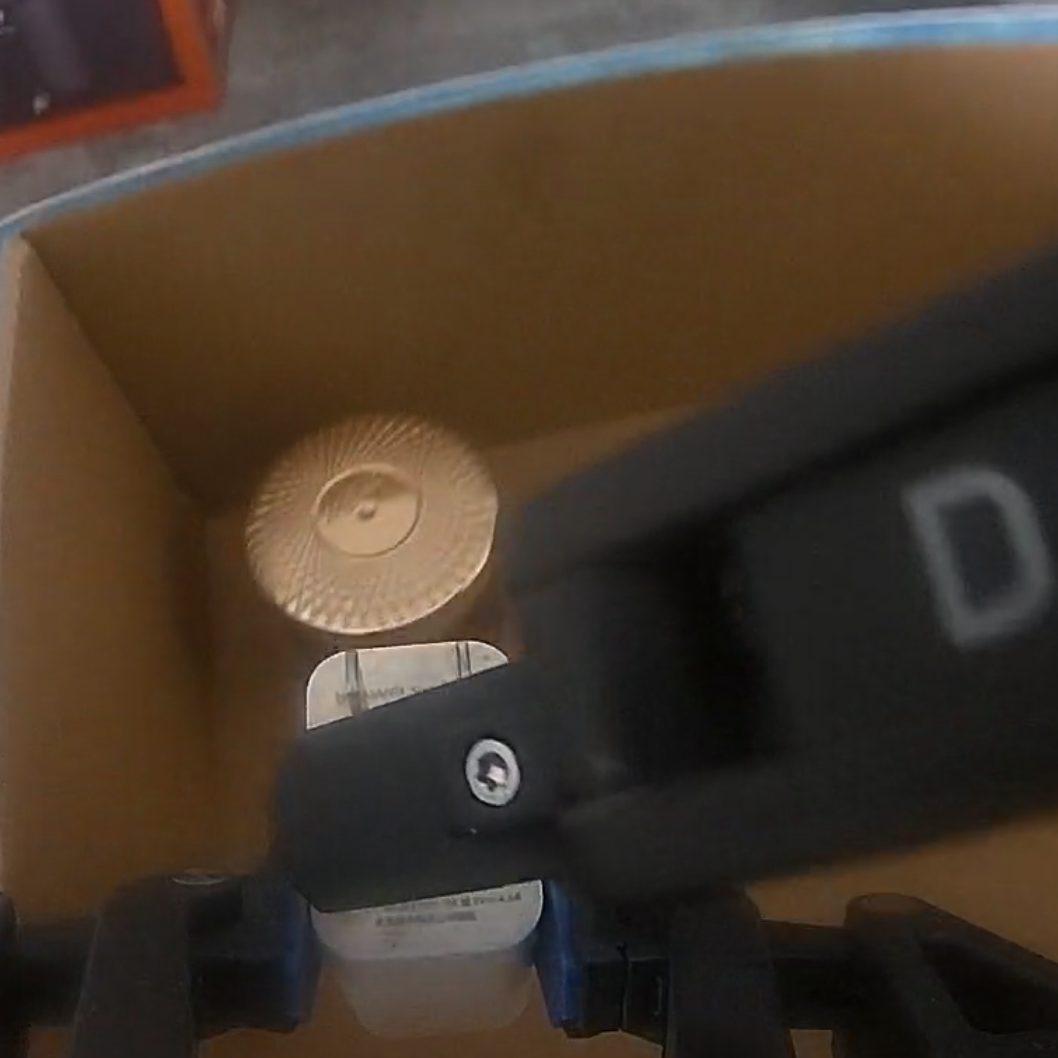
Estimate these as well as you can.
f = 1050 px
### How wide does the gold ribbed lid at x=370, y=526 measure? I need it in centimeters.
roughly 5.5 cm

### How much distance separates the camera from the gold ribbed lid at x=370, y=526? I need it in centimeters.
22.3 cm, roughly.

